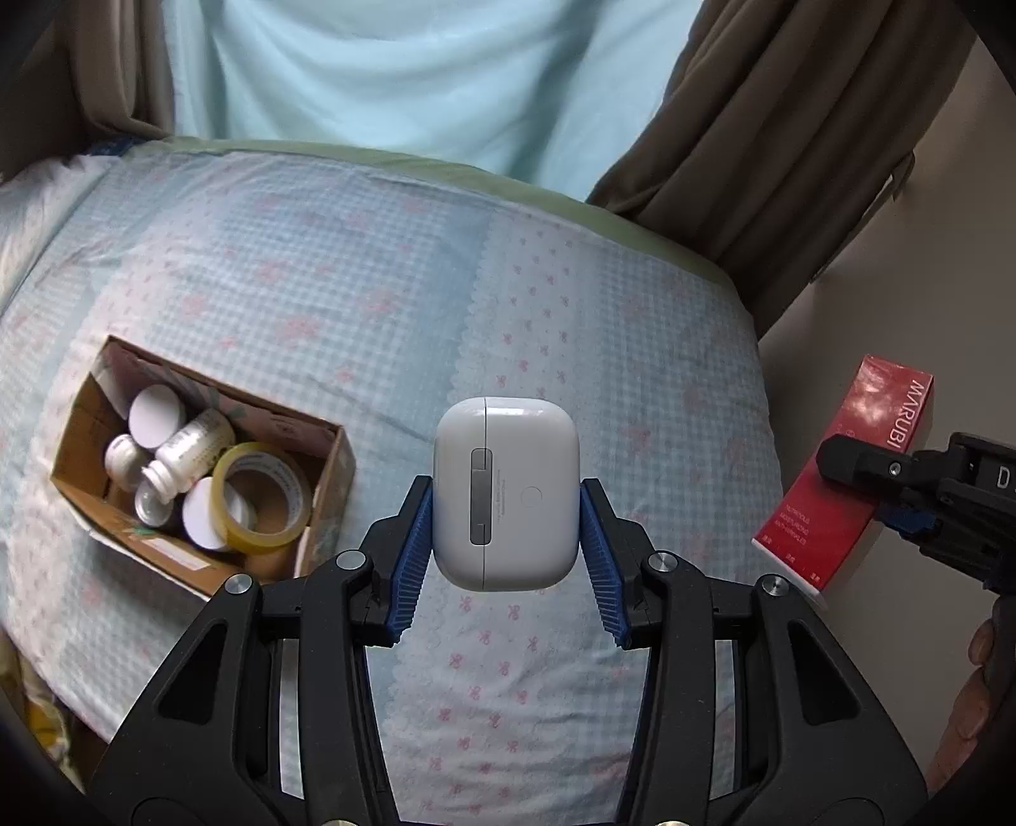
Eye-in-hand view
I'm about to grab the white case seen at <507, 493>. How wide is it?
Approximately 40mm
Depth check: which is nearer the camera, the red box seen at <823, 521> or the cardboard box seen at <327, 483>?
The red box
Depth estimate for the bed seen at <318, 305>, please.
Approximately 438mm
Straight-line distance, the bed seen at <318, 305> to the white case seen at <507, 493>?
Approximately 432mm
